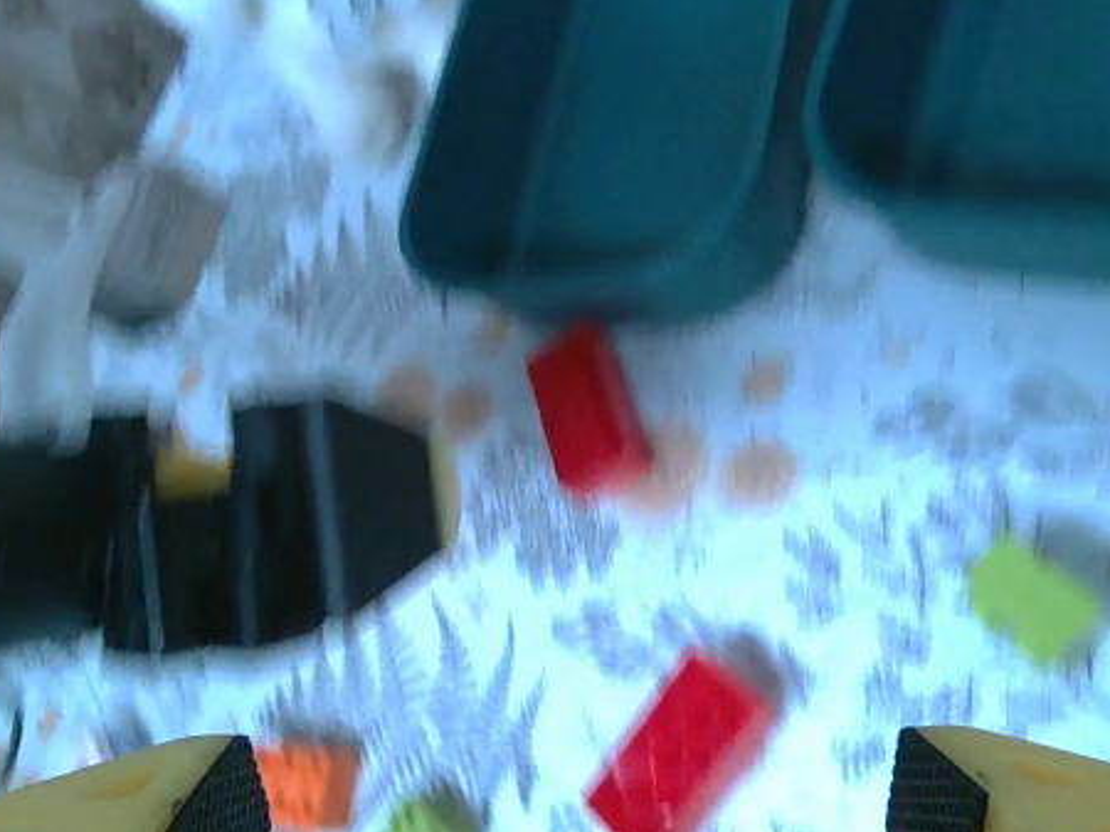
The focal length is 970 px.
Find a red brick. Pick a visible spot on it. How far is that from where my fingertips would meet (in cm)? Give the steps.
Where the fingertips would meet: at (579, 776), depth ≈ 9.3 cm
Red brick: at (682, 751), depth ≈ 30.5 cm
Forward = object depth − fingertip depth = 30.5 − 9.3 = 21.2 cm
Right of the fingertips ≈ 3.5 cm
Down from the fingertips ≈ 7.3 cm
Total distance = √(forward² + right² + down²) = √(21.2² + 3.5² + 7.3²) = 22.7 cm
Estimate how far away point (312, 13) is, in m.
0.449
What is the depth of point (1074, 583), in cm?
25.5
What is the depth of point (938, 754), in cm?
8.4
